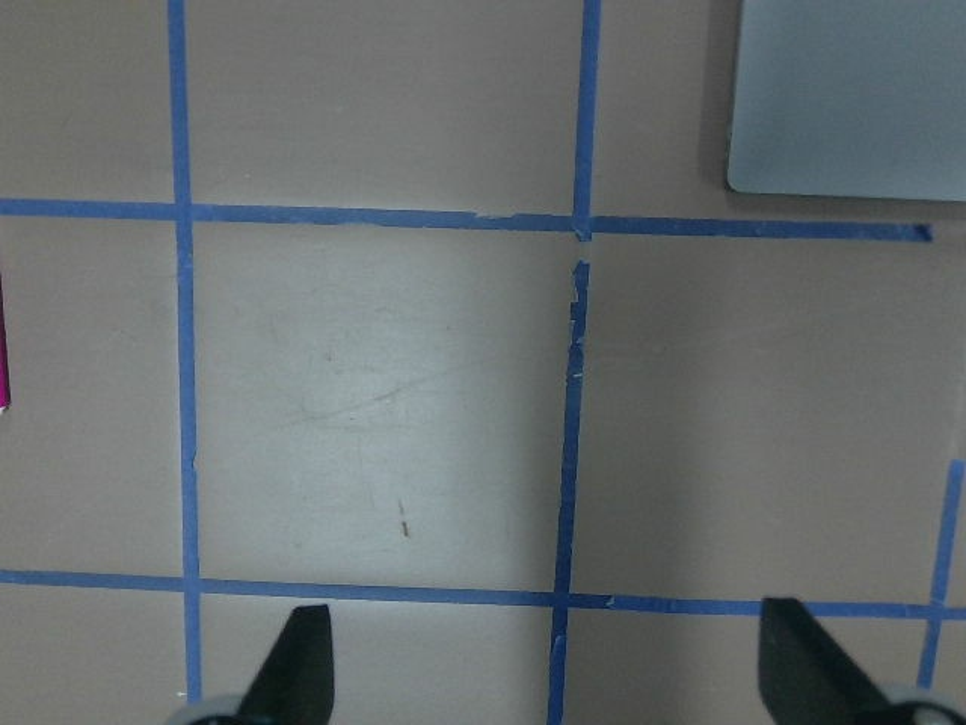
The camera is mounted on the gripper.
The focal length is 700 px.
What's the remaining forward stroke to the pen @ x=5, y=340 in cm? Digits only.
27.8
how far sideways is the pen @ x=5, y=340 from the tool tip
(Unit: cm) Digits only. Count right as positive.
-31.4
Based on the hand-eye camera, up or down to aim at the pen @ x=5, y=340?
up
